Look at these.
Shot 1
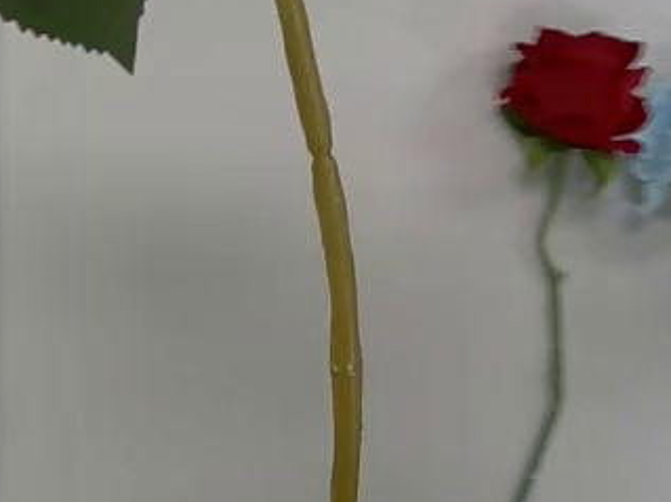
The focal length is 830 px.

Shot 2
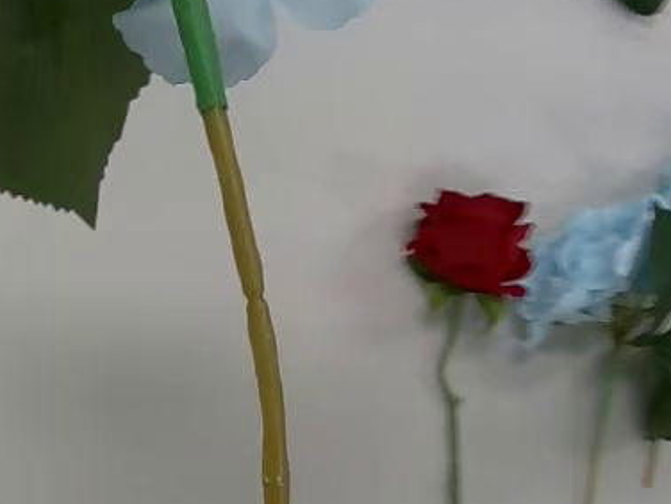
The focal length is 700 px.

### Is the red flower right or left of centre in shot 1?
right

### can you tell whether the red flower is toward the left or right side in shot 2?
right

